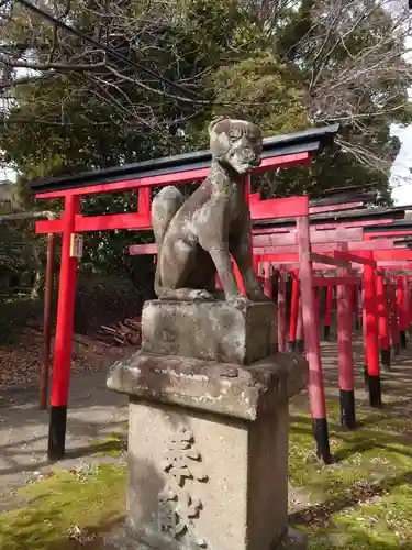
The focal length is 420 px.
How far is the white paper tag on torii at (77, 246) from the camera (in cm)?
526.2
